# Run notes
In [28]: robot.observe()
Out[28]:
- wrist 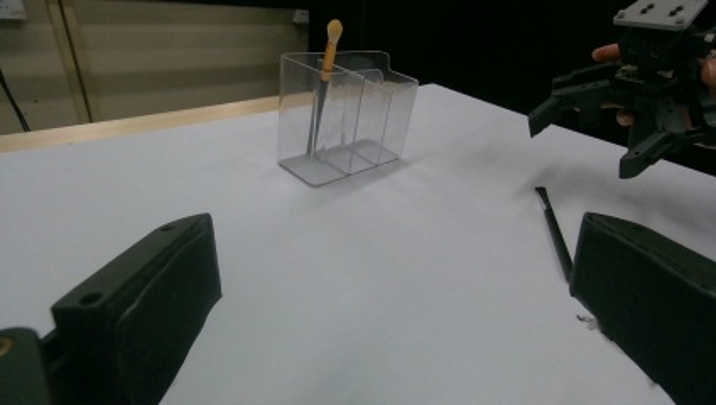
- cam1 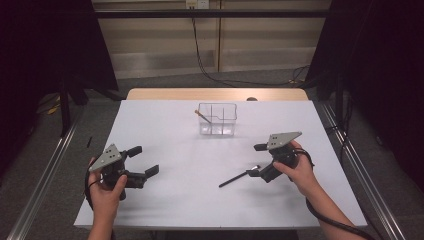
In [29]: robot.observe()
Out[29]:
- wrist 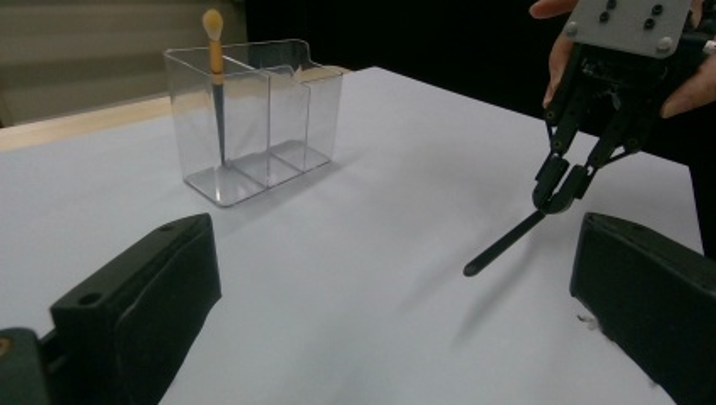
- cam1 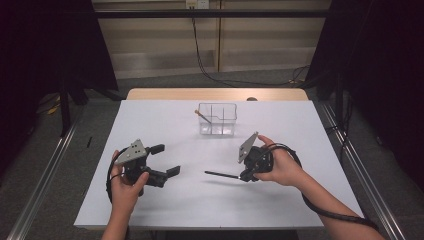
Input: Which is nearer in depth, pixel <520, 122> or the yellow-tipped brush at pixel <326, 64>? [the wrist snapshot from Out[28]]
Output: The yellow-tipped brush at pixel <326, 64>.
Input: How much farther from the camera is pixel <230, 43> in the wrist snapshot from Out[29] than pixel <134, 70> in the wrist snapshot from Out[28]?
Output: 377 mm.
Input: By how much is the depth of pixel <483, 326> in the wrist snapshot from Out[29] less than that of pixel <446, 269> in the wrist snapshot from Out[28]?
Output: 40 mm.
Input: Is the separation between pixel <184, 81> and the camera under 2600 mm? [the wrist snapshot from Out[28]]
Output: Yes.
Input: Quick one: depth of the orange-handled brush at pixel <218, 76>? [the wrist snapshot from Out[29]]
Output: About 221 mm.
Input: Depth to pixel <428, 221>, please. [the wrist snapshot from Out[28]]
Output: About 309 mm.
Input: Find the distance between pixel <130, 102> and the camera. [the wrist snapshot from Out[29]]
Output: About 1447 mm.
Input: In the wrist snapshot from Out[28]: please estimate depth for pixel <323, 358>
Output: About 185 mm.
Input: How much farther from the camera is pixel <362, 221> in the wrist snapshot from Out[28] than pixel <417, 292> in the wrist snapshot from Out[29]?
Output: 59 mm.
